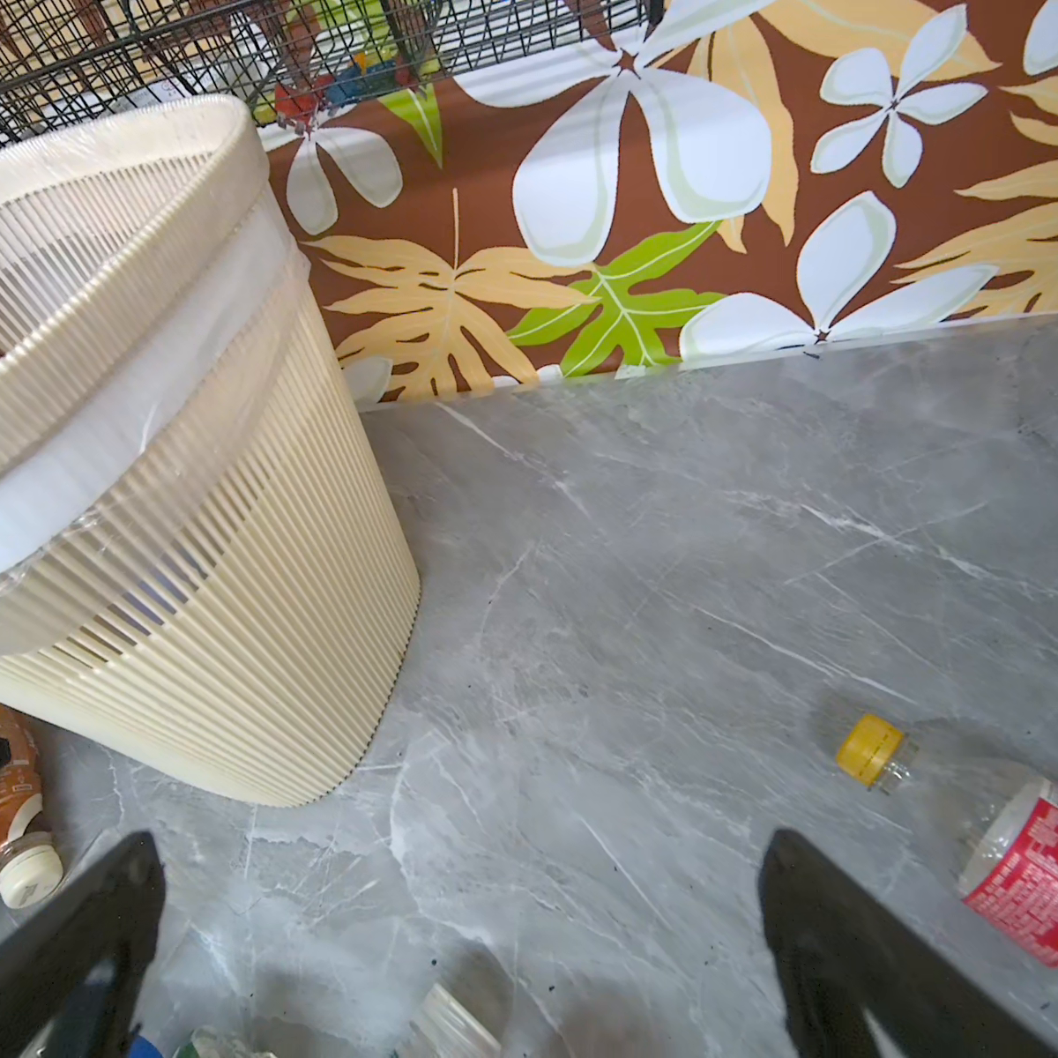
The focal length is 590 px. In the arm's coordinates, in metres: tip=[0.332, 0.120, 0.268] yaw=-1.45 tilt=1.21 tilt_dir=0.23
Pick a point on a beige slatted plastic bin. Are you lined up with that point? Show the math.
Beige slatted plastic bin: at (123, 545)
Spot straight below the gripper: (604, 1020)
Offset right in the image ≈ -0.119 m
Offset up in the image ≈ 0.100 m
Image right, in the arm's axes = (cos(yaw), sin(yaw)) = (cos(-1.45), sin(-1.45)) = (0.121, -0.993)
Image up, in the arm's axes = (-sin(yaw), cos(yaw)) = (0.993, 0.121)
Move = offset right × image right + offset up × image up = -0.119 × (0.121, -0.993) + 0.100 × (0.993, 0.121) = (0.085, 0.130) m
Goal = tip + move = (0.332, 0.120) + (0.085, 0.130) = (0.417, 0.250) m
Distance to move = √(0.085² + 0.130²) = 0.155 m
Lined up (within 0.02 m)? 0.155 ≥ 0.02, so no
